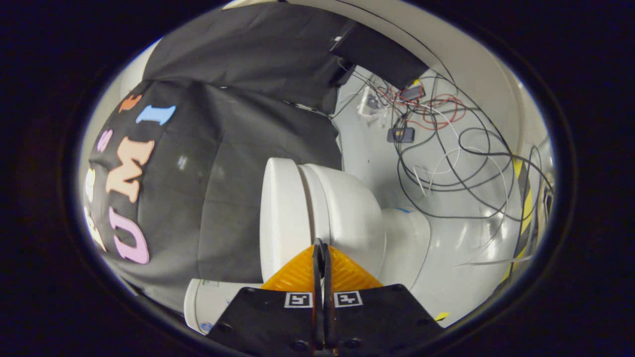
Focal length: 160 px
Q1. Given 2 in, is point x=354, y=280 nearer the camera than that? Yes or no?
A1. no

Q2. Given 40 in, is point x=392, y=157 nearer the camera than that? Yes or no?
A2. yes

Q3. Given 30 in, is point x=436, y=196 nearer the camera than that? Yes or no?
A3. yes

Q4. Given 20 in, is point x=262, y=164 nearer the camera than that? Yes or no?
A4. no

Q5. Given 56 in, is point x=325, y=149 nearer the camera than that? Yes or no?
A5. yes

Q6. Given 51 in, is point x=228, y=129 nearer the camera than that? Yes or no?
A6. yes

